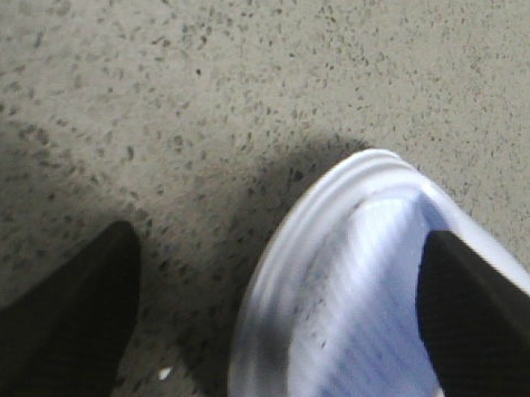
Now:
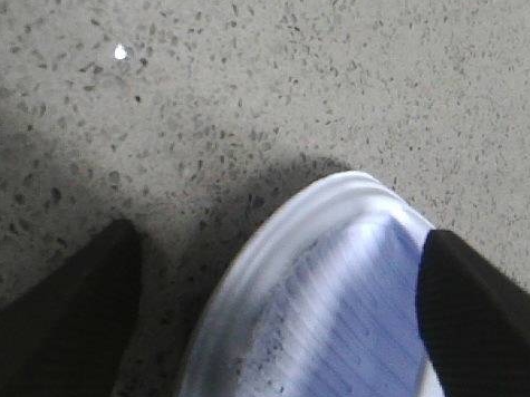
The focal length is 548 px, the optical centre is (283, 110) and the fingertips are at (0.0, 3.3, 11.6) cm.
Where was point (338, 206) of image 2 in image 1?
[371, 179]
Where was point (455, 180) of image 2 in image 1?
[473, 172]
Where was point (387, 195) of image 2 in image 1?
[415, 172]
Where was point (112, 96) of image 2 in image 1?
[177, 68]
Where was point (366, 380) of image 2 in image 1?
[395, 350]
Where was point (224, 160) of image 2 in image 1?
[270, 134]
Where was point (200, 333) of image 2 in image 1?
[251, 294]
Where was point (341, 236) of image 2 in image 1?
[375, 208]
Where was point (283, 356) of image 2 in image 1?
[325, 312]
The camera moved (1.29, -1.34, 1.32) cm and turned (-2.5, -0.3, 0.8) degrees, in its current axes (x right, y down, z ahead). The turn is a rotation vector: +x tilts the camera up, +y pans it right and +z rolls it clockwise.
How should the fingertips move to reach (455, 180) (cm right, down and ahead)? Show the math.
Match in image 1: (473, 172)
Lens distortion: small
With the camera's turn undone = (473, 172) rotated by (2.5, 0.3, -0.8) degrees = (476, 145)
Shift in y = 145 - 180 = -35 px
Pixels from centre = 145 - 110 = 35 px
Depth = (focal length * move down - pixels from centre * move ahead) / shift = (548 * (-1.34) - 35 * 1.32) / (-35) = (-734.32 - 46.2) / (-35) = -780.52 / (-35) = 22.3 cm
Right of the camera = (x - centre x) * depth / focal length = (455 - 283) * 22.3 / 548 = 7.0 cm
Down from the camera = (y - centre y) * depth / focal length = (180 - 110) * 22.3 / 548 = 2.8 cm
Offset = (right, down, depth) - fingertips = (7.0, 2.8, 22.3) - (0.0, 3.3, 11.6) = (7.0, -0.5, 10.7) cm
Between the fingers? no
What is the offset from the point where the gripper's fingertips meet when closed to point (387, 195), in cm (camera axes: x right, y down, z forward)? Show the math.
Match in image 1: (415, 172)
Lens distortion: small
With the camera's turn undone = (415, 172) rotated by (2.5, 0.3, -0.8) degrees = (418, 146)
Shift in y = 146 - 195 = -49 px
Pixels from centre = 146 - 110 = 36 px
Depth = (focal length * move down - pixels from centre * move ahead) / shift = (548 * (-1.34) - 36 * 1.32) / (-49) = (-734.32 - 47.52) / (-49) = -781.84 / (-49) = 16.0 cm
Right of the camera = (x - centre x) * depth / focal length = (387 - 283) * 16.0 / 548 = 3.0 cm
Down from the camera = (y - centre y) * depth / focal length = (195 - 110) * 16.0 / 548 = 2.5 cm
Offset = (right, down, depth) - fingertips = (3.0, 2.5, 16.0) - (0.0, 3.3, 11.6) = (3.0, -0.8, 4.4) cm
Between the fingers? no
